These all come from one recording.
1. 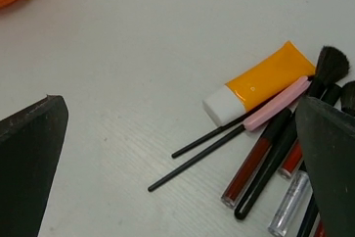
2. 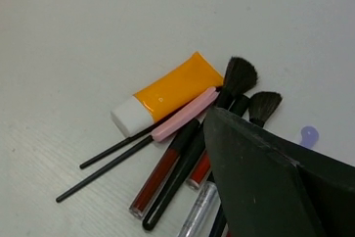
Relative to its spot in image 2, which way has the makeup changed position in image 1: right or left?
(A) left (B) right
B
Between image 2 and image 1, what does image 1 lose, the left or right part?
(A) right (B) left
A
